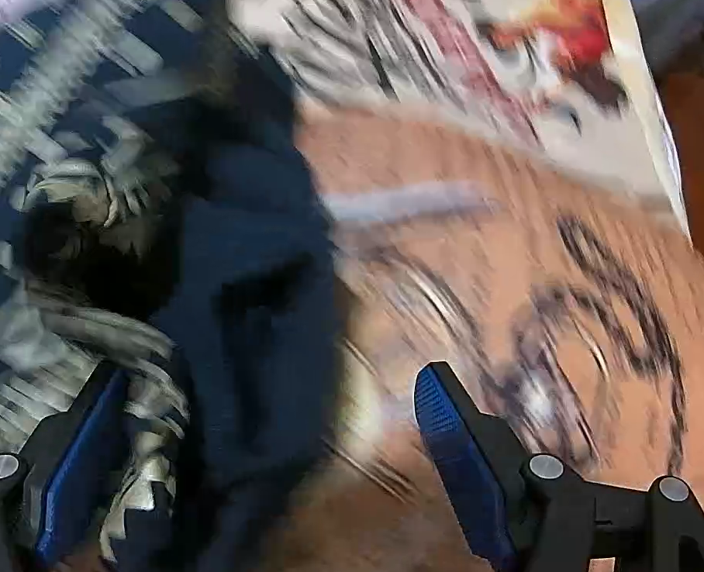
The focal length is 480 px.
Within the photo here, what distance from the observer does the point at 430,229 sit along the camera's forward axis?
16.9cm

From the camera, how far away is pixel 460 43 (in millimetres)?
329

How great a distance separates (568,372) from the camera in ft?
0.461

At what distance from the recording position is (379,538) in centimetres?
12.5

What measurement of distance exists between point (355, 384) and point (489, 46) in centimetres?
31.0

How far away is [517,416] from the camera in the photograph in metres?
0.134

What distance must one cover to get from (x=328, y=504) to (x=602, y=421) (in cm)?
8.9

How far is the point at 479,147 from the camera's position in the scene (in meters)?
0.189

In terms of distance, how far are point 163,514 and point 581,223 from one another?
0.579ft

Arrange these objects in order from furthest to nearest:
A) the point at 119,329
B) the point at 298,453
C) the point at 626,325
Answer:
the point at 626,325 > the point at 298,453 > the point at 119,329

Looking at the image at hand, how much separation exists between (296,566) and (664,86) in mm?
1385

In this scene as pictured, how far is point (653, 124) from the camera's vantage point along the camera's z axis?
0.346 m

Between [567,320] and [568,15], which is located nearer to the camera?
[567,320]

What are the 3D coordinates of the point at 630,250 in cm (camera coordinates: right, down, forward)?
(12.1, -1.2, 18.0)

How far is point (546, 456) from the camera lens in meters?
0.081

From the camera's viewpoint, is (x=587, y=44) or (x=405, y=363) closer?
(x=405, y=363)

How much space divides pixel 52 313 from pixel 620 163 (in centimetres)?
34.0

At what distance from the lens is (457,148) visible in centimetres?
18.6

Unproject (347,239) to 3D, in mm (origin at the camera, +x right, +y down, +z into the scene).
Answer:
(-1, -17, 172)

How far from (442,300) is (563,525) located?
0.095 meters

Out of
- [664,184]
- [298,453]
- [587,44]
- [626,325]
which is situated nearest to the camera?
[298,453]

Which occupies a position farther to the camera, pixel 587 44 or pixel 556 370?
pixel 587 44

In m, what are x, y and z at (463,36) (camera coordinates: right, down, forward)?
(0.096, -0.194, 0.336)
